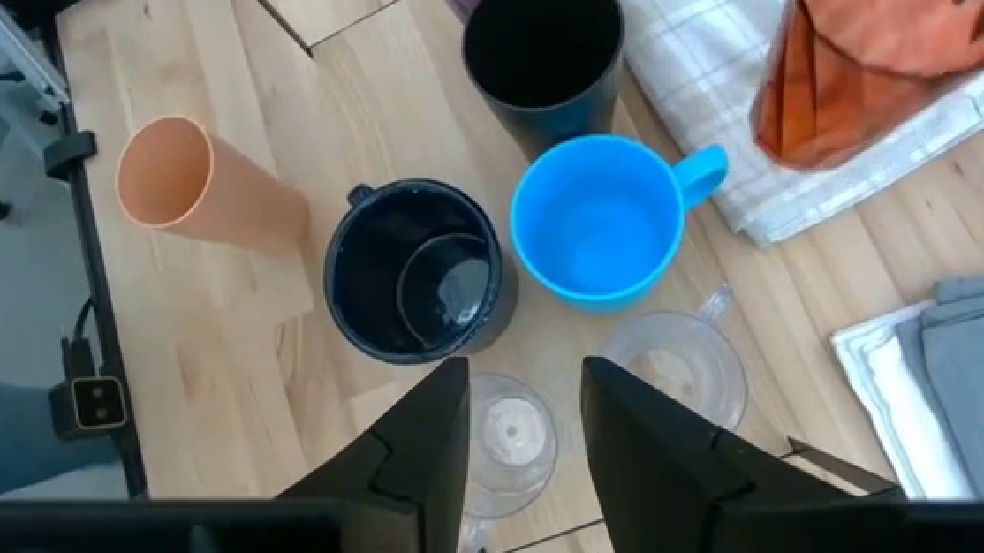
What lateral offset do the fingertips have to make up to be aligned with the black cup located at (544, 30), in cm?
Right by 2.5 cm

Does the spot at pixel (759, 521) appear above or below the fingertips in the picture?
Below

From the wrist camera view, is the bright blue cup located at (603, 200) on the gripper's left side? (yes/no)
No

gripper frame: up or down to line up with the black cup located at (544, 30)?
Up

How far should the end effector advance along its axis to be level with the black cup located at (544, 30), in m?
Around 0.237 m

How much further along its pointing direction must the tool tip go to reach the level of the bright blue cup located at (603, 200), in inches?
Around 10.1 in

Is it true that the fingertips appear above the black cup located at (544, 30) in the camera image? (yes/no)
No

